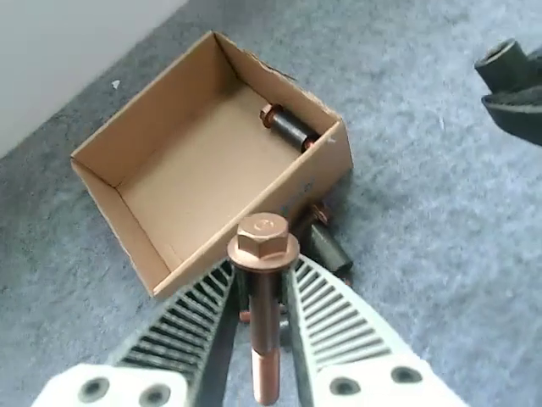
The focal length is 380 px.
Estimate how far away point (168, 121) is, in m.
0.334
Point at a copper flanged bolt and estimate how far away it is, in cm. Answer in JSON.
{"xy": [262, 249], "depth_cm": 11.6}
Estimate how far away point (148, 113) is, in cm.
31.6
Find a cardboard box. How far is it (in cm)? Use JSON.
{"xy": [187, 161], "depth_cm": 33.0}
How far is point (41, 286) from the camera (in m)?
0.328
